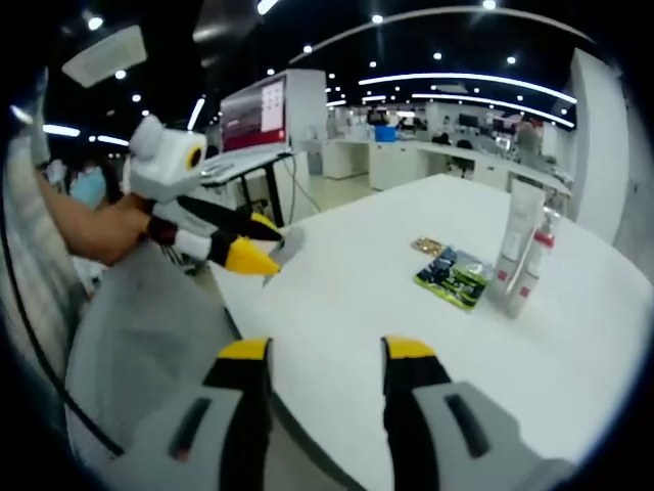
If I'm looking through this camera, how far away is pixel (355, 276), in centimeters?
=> Roughly 35.6 cm
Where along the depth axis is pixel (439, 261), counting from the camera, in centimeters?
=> Roughly 36.3 cm
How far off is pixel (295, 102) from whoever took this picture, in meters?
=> Roughly 3.854 m
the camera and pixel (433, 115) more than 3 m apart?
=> Yes
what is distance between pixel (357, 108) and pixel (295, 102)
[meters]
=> Roughly 1.811 m
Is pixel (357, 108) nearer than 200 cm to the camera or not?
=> No
